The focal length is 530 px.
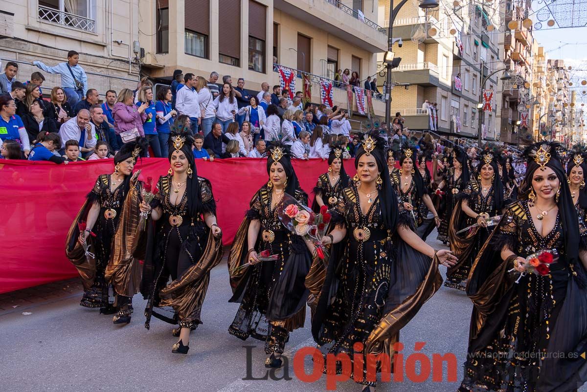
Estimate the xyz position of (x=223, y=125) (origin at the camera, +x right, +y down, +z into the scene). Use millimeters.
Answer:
(-1668, -1680, 12602)

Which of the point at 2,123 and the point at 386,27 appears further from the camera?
the point at 386,27

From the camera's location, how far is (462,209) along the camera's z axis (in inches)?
316

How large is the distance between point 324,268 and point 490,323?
1402mm

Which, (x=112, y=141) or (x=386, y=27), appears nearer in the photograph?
(x=112, y=141)

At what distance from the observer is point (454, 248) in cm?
790

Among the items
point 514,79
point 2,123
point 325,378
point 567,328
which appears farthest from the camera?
point 514,79

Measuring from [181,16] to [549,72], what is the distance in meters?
54.6

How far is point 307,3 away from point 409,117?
17.2m

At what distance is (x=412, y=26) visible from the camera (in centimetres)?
3494

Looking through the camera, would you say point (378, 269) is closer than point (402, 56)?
Yes

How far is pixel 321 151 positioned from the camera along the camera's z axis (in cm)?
1290

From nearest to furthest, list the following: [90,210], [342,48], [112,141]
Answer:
1. [90,210]
2. [112,141]
3. [342,48]

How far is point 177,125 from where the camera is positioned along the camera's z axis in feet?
17.7

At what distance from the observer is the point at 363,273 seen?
447cm

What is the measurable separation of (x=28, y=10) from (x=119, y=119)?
4154 millimetres

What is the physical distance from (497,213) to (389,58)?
9.16m

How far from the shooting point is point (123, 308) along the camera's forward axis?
5.99 metres

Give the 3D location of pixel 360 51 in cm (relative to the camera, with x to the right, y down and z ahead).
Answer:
(337, -727, 2675)

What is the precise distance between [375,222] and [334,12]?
19930 millimetres

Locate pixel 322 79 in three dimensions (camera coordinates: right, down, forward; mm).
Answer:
(1179, -4726, 21484)

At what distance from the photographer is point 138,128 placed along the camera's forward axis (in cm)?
991

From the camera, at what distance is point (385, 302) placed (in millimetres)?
4316
